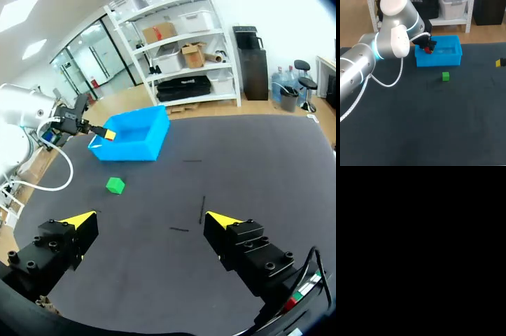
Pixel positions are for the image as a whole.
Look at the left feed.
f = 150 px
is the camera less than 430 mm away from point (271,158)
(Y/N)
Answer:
Y.
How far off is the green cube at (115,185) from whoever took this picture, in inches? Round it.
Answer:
13 in.
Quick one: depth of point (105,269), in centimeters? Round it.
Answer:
24 cm.
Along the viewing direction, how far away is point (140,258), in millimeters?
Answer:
241 mm.
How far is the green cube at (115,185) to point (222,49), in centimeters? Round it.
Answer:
204 cm.
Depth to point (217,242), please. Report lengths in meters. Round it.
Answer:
0.09 m.
